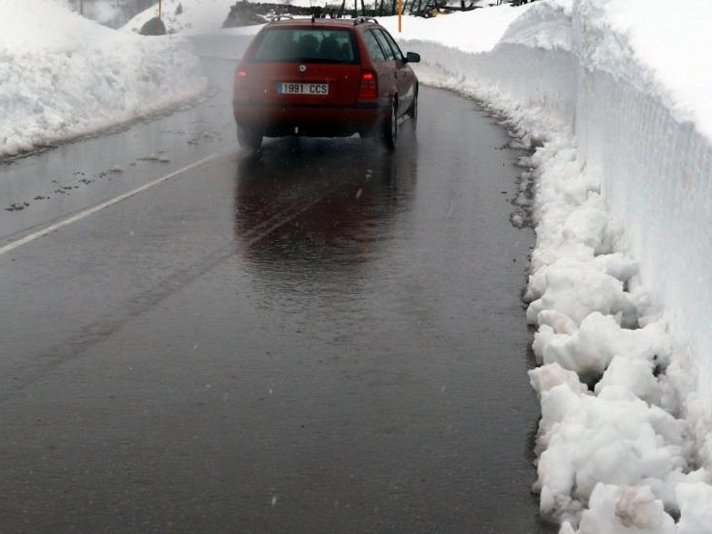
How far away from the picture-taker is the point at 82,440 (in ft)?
15.4

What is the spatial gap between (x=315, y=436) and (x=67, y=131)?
42.5ft

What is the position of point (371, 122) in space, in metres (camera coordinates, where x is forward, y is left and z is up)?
(14.20, -0.19, 1.79)

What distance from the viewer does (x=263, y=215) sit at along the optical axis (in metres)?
10.0

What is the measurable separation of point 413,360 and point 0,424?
1.99m

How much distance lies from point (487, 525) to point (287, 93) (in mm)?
10637

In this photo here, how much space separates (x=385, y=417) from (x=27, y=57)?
1461 centimetres

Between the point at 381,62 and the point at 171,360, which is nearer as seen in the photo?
the point at 171,360

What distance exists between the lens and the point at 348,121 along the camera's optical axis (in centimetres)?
1412

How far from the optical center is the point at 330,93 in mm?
14009

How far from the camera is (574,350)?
17.5 feet

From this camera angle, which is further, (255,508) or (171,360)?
(171,360)

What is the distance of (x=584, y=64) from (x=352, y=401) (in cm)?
808

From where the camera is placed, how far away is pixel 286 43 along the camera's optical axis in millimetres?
14199

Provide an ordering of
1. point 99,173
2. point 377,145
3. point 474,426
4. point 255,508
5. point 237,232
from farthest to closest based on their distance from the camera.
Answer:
point 377,145 > point 99,173 > point 237,232 > point 474,426 > point 255,508

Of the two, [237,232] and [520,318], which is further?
[237,232]

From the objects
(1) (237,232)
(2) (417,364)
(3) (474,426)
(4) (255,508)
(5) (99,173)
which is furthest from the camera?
(5) (99,173)

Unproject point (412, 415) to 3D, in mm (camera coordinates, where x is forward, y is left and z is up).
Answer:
(4963, -247, -645)

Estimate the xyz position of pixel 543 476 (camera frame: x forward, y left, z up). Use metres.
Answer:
(4.16, -0.69, -0.77)

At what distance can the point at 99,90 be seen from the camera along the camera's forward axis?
65.3 ft

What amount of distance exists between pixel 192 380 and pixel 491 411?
4.72 feet

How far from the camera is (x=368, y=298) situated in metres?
7.06

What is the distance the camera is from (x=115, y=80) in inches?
834
